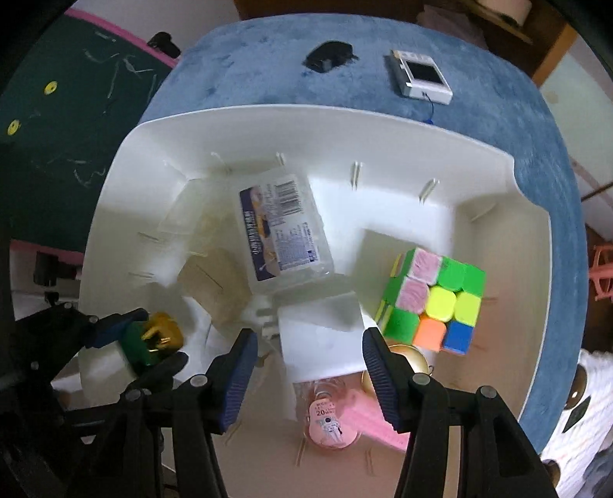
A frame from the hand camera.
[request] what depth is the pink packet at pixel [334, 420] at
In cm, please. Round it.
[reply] 14 cm
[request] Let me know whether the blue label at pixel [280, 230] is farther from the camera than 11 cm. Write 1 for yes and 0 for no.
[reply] 1
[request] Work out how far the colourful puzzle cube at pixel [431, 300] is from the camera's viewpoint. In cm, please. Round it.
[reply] 12 cm
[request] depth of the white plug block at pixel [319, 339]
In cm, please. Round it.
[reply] 14 cm
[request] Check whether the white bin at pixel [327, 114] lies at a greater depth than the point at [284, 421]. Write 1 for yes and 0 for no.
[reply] 0
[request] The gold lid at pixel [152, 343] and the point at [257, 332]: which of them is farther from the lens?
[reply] The point at [257, 332]
